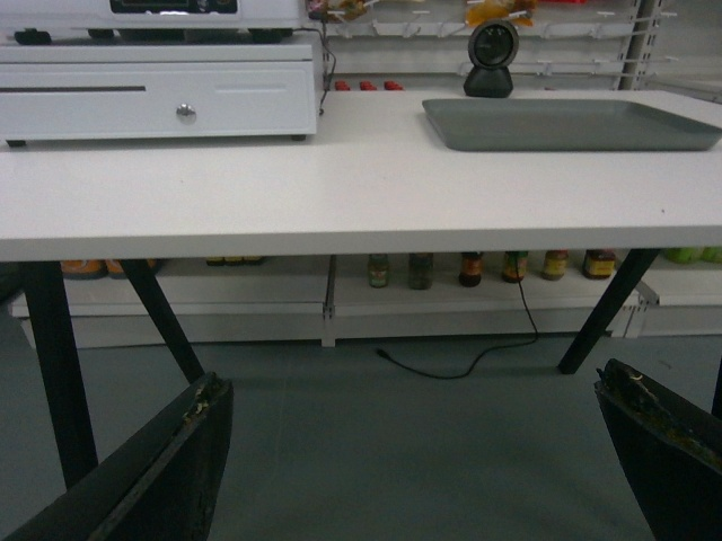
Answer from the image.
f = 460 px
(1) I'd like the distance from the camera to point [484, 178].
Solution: 48.2 centimetres or so.
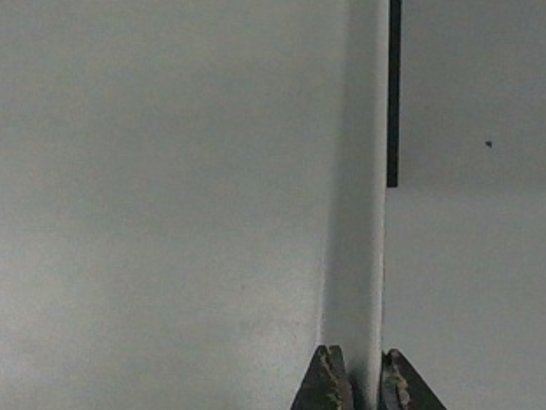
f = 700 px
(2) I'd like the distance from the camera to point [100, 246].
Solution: 11.8 centimetres or so.
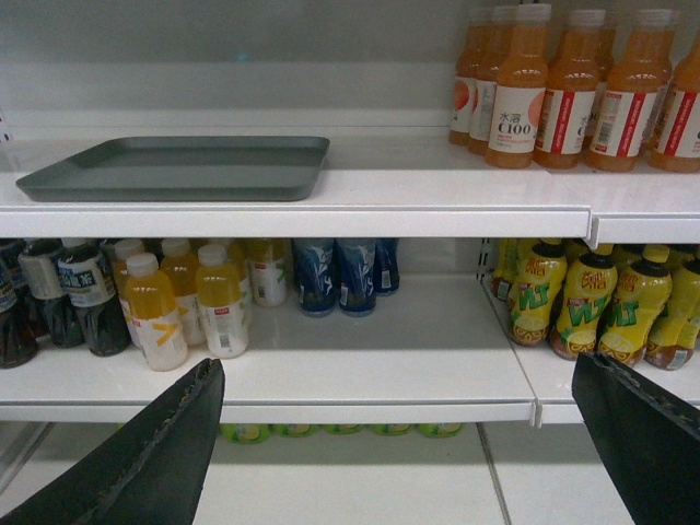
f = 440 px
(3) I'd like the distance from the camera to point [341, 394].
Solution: 64.2 centimetres or so.
